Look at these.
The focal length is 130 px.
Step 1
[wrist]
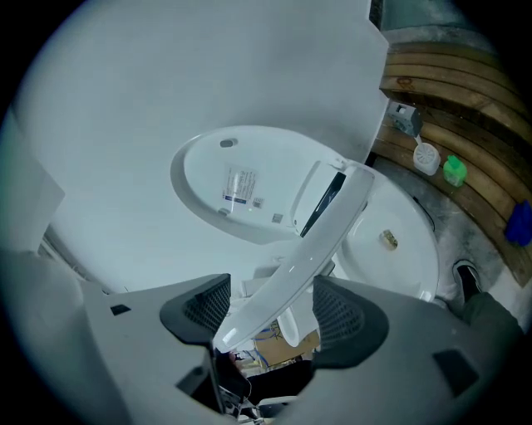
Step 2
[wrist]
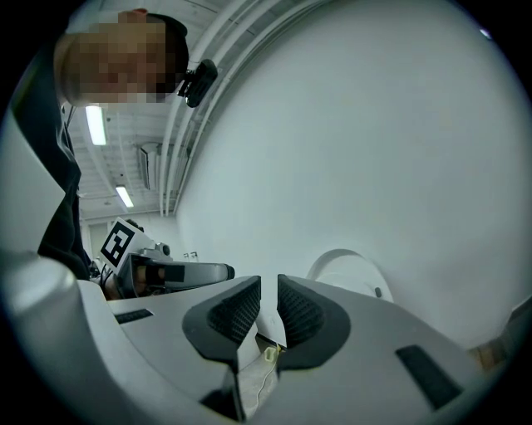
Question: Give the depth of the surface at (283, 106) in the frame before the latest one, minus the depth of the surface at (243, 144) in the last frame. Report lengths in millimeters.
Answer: -527 mm

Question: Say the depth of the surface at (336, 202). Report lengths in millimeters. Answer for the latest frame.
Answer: 489 mm

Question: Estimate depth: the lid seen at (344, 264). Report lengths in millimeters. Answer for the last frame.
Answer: 434 mm

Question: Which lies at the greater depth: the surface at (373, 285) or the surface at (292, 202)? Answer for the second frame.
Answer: The surface at (292, 202)

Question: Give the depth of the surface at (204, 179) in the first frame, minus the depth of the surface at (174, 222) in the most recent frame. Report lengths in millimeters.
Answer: -3419 mm

